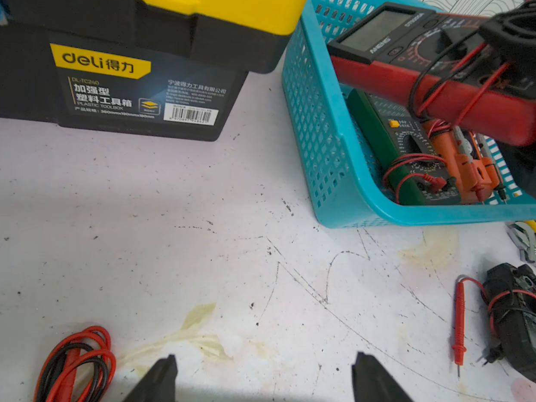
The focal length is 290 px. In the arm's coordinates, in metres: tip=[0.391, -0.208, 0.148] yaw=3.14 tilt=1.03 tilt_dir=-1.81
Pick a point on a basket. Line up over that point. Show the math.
Basket: at (350, 203)
Spot straight below the gripper: (199, 381)
Offset right in the image ≈ 0.092 m
Offset up in the image ≈ 0.112 m
Image right, in the arm's axes = (cos(yaw), sin(yaw)) = (cos(3.14), sin(3.14)) = (-1.000, 0.002)
Image up, in the arm's axes = (-sin(yaw), cos(yaw)) = (-0.002, -1.000)
Move = offset right * image right + offset up * image up = 0.092 * (-1.000, 0.002) + 0.112 * (-0.002, -1.000) = (-0.092, -0.112) m
Goal = tip + move = (0.391, -0.208) + (-0.092, -0.112) = (0.299, -0.320) m
Distance to move = sqrt((-0.092)^2 + (-0.112)^2) = 0.145 m
Lined up before moving (within 0.02 m)? 0.145 >= 0.02, so no
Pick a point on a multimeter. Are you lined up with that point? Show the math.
Multimeter: at (385, 51)
Spot straight below the gripper: (199, 381)
Offset right in the image ≈ 0.107 m
Offset up in the image ≈ 0.222 m
Image right, in the arm's axes = (cos(yaw), sin(yaw)) = (cos(3.14), sin(3.14)) = (-1.000, 0.002)
Image up, in the arm's axes = (-sin(yaw), cos(yaw)) = (-0.002, -1.000)
Move = offset right * image right + offset up * image up = 0.107 * (-1.000, 0.002) + 0.222 * (-0.002, -1.000) = (-0.107, -0.222) m
Goal = tip + move = (0.391, -0.208) + (-0.107, -0.222) = (0.284, -0.430) m
Distance to move = sqrt((-0.107)^2 + (-0.222)^2) = 0.246 m
Lined up (within 0.02 m)? 0.246 >= 0.02, so no
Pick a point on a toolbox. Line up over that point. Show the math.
Toolbox: at (127, 46)
Spot straight below the gripper: (199, 381)
Offset right in the image ≈ -0.078 m
Offset up in the image ≈ 0.162 m
Image right, in the arm's axes = (cos(yaw), sin(yaw)) = (cos(3.14), sin(3.14)) = (-1.000, 0.002)
Image up, in the arm's axes = (-sin(yaw), cos(yaw)) = (-0.002, -1.000)
Move = offset right * image right + offset up * image up = -0.078 * (-1.000, 0.002) + 0.162 * (-0.002, -1.000) = (0.078, -0.162) m
Goal = tip + move = (0.391, -0.208) + (0.078, -0.162) = (0.469, -0.370) m
Distance to move = sqrt(0.078^2 + (-0.162)^2) = 0.180 m
Lined up before moving (within 0.02 m)? 0.180 >= 0.02, so no
